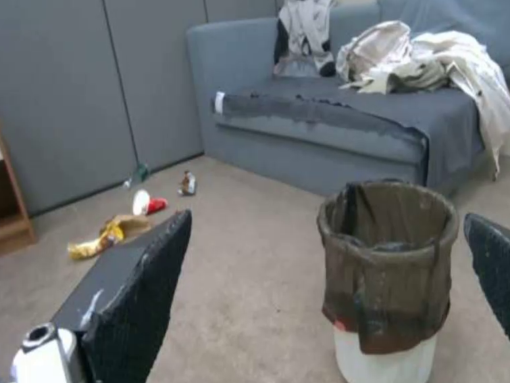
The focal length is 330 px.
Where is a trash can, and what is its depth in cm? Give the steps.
Pixel: (402, 314)
Endpoints: (325, 284), (448, 298)
Size in pixels = √((448 − 325)² + (298 − 284)²) = 124 px
Actual size ≈ 20.7 cm
Depth = focal length × actual size / size in pixels = 330 × 20.7 / 124 = 55.1 cm
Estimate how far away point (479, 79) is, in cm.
119.1
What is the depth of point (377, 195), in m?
0.707
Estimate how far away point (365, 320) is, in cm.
54.2
